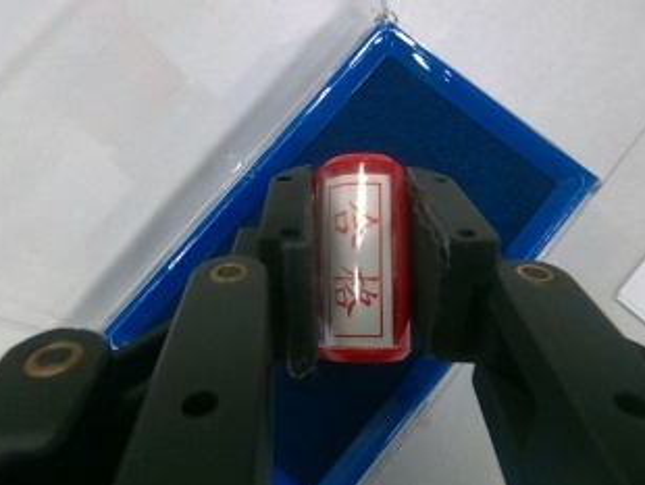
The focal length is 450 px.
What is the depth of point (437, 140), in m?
0.138
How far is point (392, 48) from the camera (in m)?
0.141
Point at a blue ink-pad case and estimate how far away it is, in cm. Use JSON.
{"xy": [469, 134], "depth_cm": 13.8}
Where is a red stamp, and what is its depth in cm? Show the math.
Position in the image: (360, 259)
Endpoints: (360, 152), (360, 361)
Size in pixels = 361 - 152 = 209 px
Physical size: about 4.8 cm
Distance = focal length * physical size / size in pixels = 450 * 4.8 / 209 = 10.3 cm
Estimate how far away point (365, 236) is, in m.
0.101
